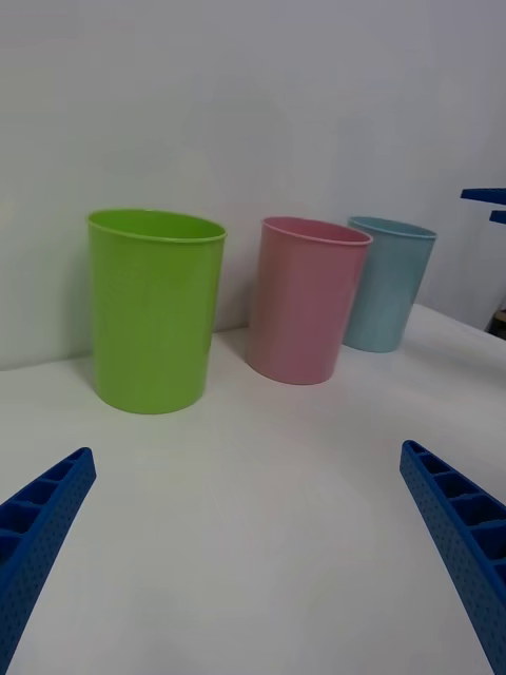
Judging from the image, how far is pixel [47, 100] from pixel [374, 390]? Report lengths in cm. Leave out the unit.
54.3
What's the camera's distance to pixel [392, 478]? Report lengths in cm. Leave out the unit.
43.8
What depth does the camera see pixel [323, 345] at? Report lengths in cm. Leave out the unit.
57.2
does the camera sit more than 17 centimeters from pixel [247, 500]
yes
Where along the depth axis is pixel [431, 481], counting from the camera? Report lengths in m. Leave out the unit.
0.127
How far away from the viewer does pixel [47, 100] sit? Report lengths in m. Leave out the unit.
0.439
